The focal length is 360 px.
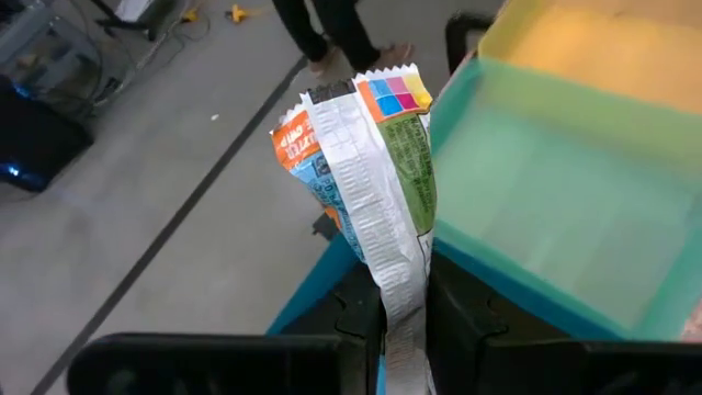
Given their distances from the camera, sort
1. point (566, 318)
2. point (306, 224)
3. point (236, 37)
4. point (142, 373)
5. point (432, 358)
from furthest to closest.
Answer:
point (236, 37) > point (306, 224) > point (566, 318) > point (432, 358) > point (142, 373)

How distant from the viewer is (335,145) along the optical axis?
82 millimetres

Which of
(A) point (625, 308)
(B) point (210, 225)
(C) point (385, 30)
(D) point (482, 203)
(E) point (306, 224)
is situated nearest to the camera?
(A) point (625, 308)

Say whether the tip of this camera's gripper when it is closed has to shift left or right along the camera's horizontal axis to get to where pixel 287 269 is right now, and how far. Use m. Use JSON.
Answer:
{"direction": "left", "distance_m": 0.250}

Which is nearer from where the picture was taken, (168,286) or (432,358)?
(432,358)

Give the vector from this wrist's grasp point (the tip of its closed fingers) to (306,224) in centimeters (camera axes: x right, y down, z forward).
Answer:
(-19.1, 6.9, 124.1)

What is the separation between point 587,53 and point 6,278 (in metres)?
2.455

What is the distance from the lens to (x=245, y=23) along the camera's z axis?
7.041 ft

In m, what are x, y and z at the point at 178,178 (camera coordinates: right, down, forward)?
(-0.841, -0.110, 1.690)

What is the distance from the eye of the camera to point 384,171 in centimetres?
8.3

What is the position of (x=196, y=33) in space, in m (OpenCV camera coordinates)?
(-1.005, -1.072, 2.251)

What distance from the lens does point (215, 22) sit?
7.378ft

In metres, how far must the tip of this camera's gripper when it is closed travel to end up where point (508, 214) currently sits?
0.298

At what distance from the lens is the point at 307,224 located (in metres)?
1.349

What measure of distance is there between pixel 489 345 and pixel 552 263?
1.080 feet

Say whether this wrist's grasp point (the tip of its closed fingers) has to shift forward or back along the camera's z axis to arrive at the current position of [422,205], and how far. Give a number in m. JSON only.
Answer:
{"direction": "back", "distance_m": 0.024}

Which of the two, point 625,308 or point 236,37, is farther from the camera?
point 236,37

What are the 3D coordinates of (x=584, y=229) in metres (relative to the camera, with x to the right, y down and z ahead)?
(0.221, 0.028, 0.339)

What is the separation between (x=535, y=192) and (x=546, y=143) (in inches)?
2.50

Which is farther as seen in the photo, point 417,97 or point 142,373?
point 417,97

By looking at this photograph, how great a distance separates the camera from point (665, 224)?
1.050 feet

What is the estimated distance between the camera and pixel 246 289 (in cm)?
130.2

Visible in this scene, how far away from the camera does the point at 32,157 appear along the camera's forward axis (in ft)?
5.967

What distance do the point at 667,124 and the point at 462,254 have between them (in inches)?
8.33

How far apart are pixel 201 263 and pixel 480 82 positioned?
52.04 inches

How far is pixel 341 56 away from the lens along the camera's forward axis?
174.1 centimetres

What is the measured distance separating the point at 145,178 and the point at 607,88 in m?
1.900
